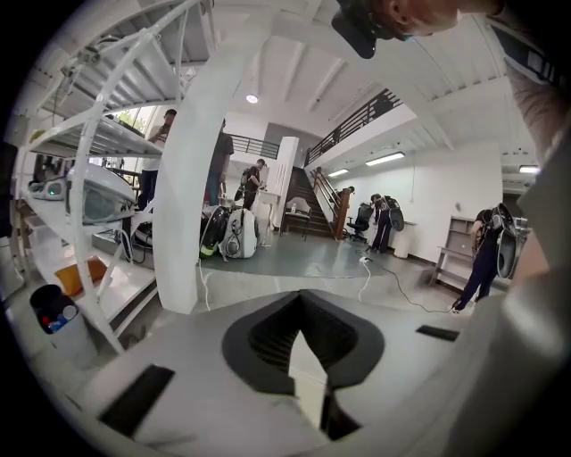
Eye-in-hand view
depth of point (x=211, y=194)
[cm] Close to 162.4 cm.
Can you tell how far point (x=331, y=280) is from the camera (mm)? Maybe 1033 mm.
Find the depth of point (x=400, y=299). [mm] 1214 mm.
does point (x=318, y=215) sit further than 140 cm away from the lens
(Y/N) Y.
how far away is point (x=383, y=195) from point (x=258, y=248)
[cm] It's about 339.7 cm.
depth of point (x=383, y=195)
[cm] About 309.3 cm from the camera.
